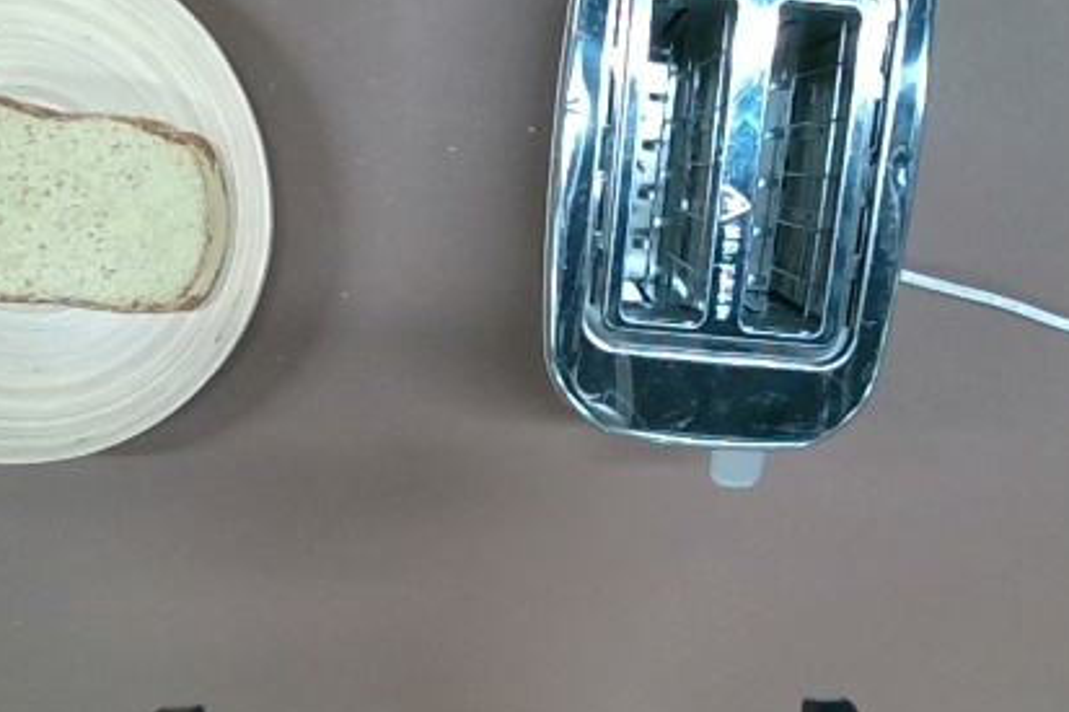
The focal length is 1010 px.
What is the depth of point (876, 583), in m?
0.652
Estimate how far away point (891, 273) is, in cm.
43.8
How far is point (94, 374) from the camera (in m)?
0.593
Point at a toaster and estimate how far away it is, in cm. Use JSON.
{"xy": [749, 148], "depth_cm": 42.5}
